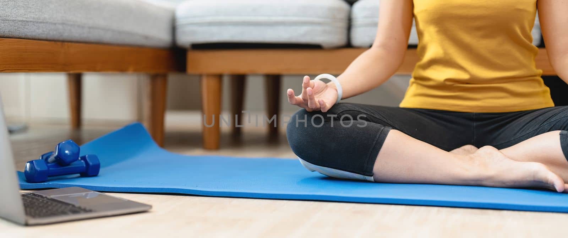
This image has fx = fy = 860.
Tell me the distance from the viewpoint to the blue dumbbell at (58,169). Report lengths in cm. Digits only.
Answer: 197
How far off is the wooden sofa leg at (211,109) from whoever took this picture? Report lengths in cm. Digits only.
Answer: 274
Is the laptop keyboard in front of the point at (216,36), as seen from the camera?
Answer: yes
